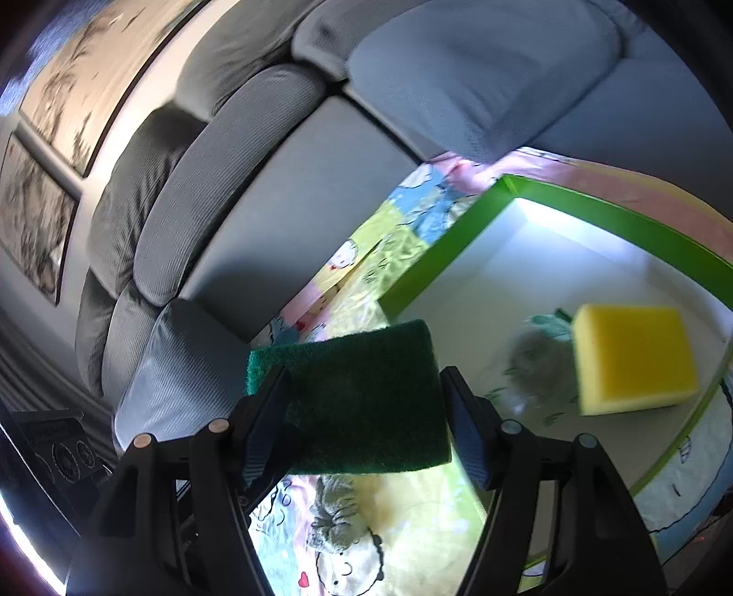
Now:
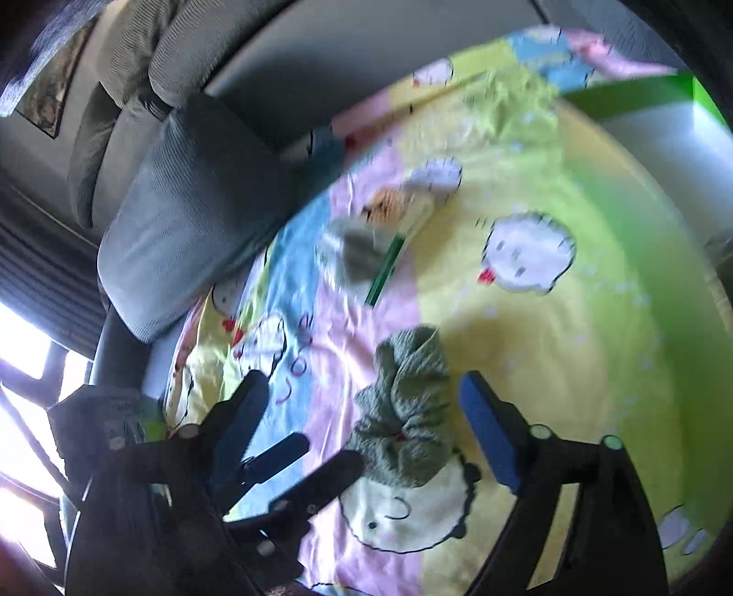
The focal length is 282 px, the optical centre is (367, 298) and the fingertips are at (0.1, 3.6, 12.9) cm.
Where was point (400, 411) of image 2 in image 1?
[328, 511]
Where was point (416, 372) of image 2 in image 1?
[333, 488]
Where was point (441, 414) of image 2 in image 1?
[351, 509]
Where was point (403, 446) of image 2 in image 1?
[332, 529]
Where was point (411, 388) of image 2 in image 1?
[331, 497]
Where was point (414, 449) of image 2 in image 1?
[336, 529]
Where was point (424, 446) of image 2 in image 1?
[341, 527]
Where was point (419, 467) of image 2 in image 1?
[339, 538]
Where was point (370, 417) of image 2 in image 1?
[317, 517]
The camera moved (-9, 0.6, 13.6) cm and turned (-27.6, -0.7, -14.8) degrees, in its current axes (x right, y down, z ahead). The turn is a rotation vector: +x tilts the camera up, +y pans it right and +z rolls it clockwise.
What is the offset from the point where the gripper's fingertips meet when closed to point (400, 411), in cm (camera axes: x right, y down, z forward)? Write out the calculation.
In image 1: (328, 511)
Lens distortion: too large to triangulate
Depth ~ 15.1 cm
Right of the camera ~ 1.9 cm
Down from the camera ~ 6.4 cm
Offset = (right, down, depth) - fingertips = (1.9, 6.4, 15.1) - (0.1, 3.6, 12.9) = (1.8, 2.8, 2.2) cm
Between the fingers? no
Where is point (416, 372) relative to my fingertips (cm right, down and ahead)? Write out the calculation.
In image 1: (333, 488)
Lens distortion: too large to triangulate
Depth ~ 15.6 cm
Right of the camera = (x - centre x) * depth / focal length = (416 - 367) * 15.6 / 282 = 2.7 cm
Down from the camera = (y - centre y) * depth / focal length = (372 - 298) * 15.6 / 282 = 4.1 cm
Offset = (right, down, depth) - fingertips = (2.7, 4.1, 15.6) - (0.1, 3.6, 12.9) = (2.6, 0.5, 2.7) cm
Between the fingers? no
